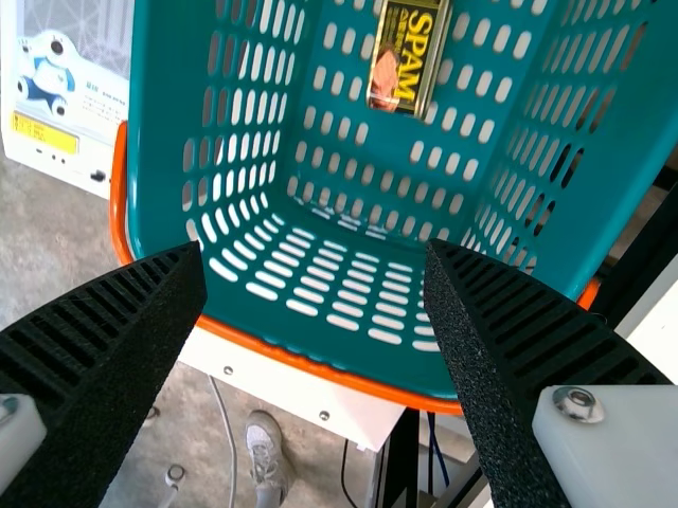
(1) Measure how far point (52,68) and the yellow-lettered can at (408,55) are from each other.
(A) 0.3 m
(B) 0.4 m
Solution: B
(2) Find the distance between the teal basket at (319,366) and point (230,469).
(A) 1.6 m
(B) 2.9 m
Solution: A
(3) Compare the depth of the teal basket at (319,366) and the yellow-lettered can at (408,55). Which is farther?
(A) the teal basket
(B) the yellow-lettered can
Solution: B
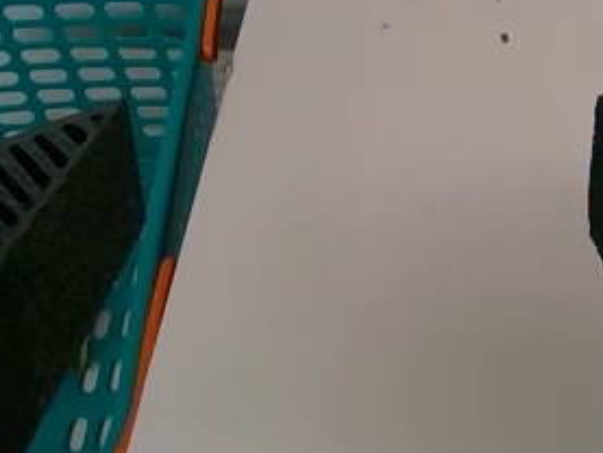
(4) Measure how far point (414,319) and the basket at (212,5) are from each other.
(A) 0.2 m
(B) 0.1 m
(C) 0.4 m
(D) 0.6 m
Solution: A
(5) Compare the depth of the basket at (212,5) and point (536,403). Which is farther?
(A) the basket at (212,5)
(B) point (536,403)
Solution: A
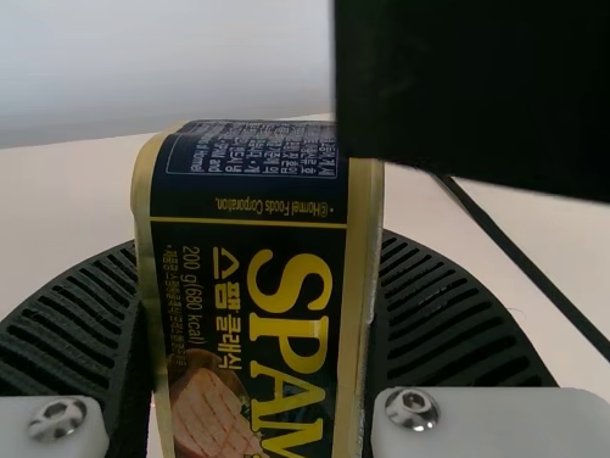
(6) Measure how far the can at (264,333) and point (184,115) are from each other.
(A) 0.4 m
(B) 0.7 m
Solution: A
